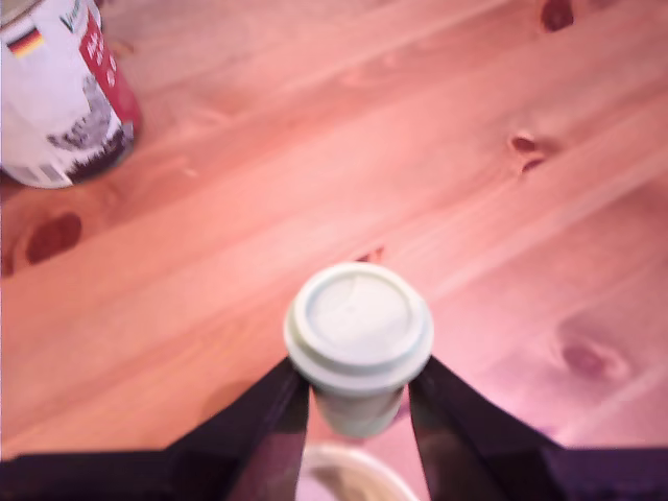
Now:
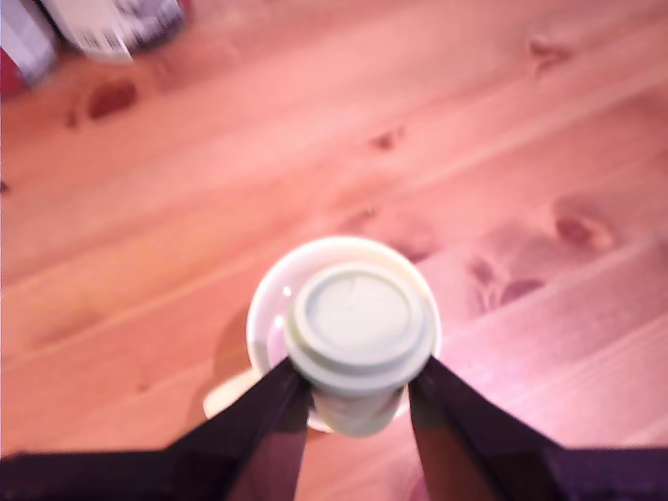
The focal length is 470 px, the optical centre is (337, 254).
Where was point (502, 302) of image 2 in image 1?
hidden
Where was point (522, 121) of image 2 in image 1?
[512, 230]
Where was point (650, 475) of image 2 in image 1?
on the gripper
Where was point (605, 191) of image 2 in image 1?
[613, 308]
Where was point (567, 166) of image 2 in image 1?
[567, 281]
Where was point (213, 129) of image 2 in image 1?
[171, 265]
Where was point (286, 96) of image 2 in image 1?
[252, 218]
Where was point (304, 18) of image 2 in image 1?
[267, 126]
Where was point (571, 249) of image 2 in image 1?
[584, 385]
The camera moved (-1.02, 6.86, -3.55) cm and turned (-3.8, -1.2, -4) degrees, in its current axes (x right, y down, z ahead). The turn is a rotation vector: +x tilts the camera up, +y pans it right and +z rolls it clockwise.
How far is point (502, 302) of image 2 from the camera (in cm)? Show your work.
Match in image 1: hidden, so can't triangulate
Depth by eye ≈ 29.0 cm
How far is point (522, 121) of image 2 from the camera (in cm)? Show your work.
Match in image 1: (512, 230)
Lens distortion: small
Without the rotation = (512, 230) rotated by (3.8, 1.2, 4) degrees = (527, 211)
Disparity in y = 211 - 121 = 90 px
Pixels from centre = 211 - 254 = -43 px
Depth = (focal length * move down - pixels from centre * move ahead) / disparity = (470 * 6.86 - (-43) * (-3.55)) / 90 = (3224.2 - 152.65) / 90 = 3071.55 / 90 = 34.1 cm
